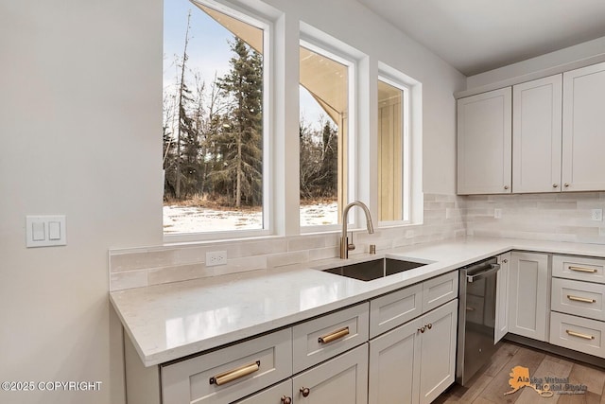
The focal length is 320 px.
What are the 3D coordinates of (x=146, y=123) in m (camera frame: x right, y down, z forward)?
(-0.67, -0.34, 1.37)

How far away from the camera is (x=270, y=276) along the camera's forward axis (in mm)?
1579

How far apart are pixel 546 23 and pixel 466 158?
1.27m

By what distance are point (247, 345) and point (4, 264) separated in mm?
877

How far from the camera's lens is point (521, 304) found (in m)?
2.67

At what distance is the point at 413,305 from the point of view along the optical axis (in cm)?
163

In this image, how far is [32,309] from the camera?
112cm

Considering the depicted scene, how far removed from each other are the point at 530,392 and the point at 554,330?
70 centimetres

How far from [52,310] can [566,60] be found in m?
4.15

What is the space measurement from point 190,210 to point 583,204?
3370 mm

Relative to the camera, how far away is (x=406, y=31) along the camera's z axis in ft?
8.71

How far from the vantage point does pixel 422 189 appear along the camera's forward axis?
9.50 feet

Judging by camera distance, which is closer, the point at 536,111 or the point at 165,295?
the point at 165,295

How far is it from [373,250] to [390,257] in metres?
0.13

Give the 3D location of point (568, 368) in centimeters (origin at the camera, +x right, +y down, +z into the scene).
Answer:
(197, 123, 235)

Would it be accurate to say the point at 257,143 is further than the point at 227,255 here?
Yes

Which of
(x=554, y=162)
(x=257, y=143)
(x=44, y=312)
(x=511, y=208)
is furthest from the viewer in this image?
(x=511, y=208)

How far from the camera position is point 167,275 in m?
1.41

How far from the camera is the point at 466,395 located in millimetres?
2039

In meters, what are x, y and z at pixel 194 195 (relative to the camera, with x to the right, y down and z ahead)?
(-0.55, -0.03, 1.62)

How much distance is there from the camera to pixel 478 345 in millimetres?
2145

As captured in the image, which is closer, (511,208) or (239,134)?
(239,134)

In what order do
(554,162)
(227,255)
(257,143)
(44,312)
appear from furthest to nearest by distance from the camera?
(554,162) > (257,143) > (227,255) > (44,312)
